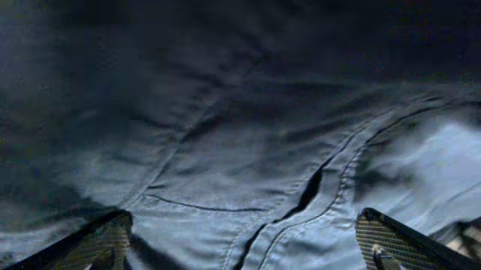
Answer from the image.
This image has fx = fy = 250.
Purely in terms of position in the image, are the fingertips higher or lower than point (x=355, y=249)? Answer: Higher.
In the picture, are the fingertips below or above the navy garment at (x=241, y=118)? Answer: Below.
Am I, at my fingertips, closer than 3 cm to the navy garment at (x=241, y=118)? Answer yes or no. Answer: No.
